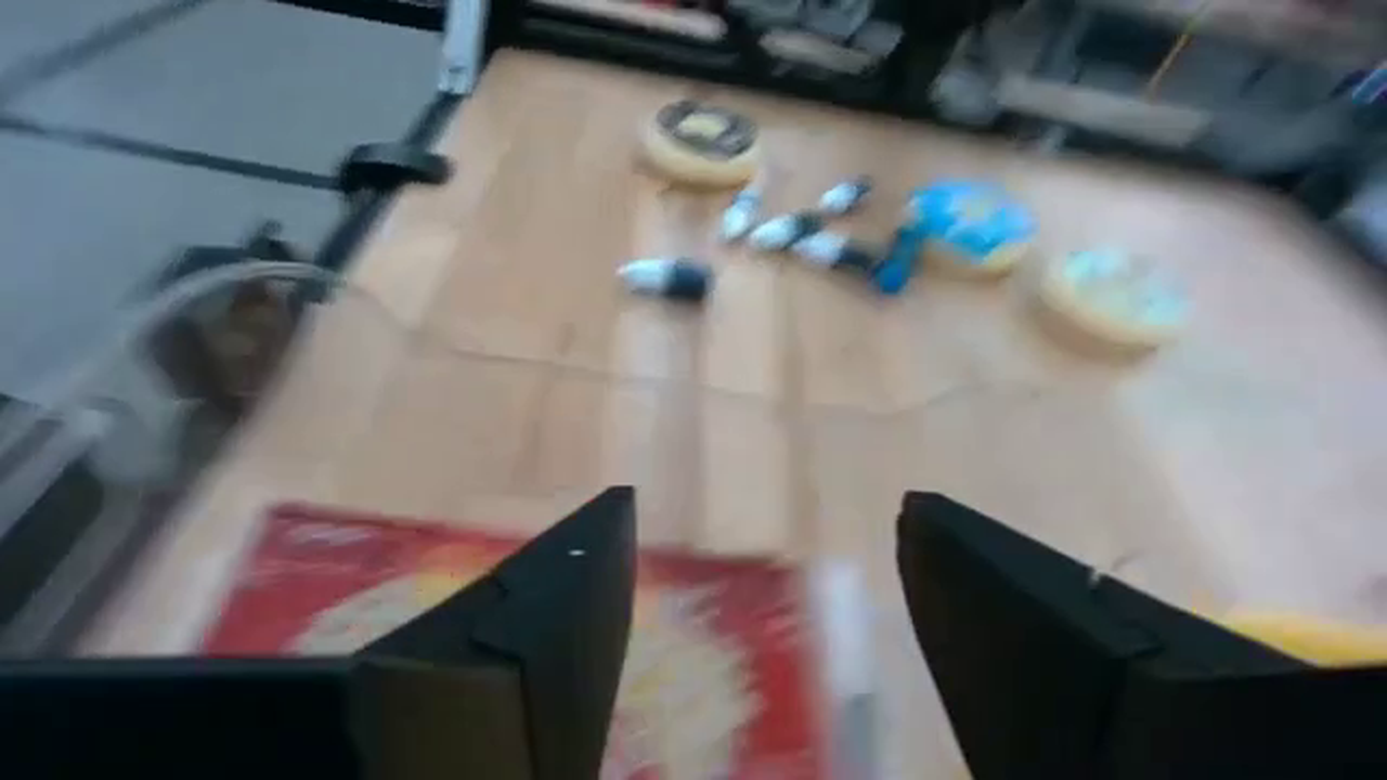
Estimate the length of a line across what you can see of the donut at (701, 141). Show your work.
Physical size: about 8.0 cm
Edges: (642, 138), (758, 149)
Apparent size = sqrt((758 - 642)^2 + (149 - 138)^2) = 117 px
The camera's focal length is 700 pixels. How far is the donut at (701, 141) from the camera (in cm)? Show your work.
Depth = focal length * physical size / apparent size = 700 * 8.0 / 117 = 47.9 cm
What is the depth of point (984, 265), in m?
0.449
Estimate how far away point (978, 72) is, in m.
0.637
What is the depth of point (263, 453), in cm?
26.7
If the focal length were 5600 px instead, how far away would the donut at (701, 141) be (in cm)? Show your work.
Depth = focal length * physical size / apparent size = 5600 * 8.0 / 117 = 382.9 cm
